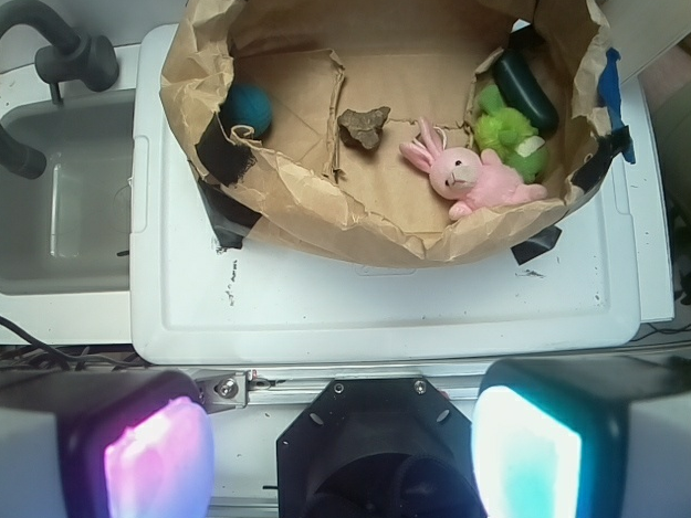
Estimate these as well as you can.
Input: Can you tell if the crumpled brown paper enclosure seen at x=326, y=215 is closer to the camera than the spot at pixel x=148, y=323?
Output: yes
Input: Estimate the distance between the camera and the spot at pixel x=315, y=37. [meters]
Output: Relative to the camera, the spot at pixel x=315, y=37 sits at a depth of 0.297 m.
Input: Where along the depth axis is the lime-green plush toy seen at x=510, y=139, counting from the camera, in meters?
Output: The lime-green plush toy seen at x=510, y=139 appears at a camera distance of 0.262 m.
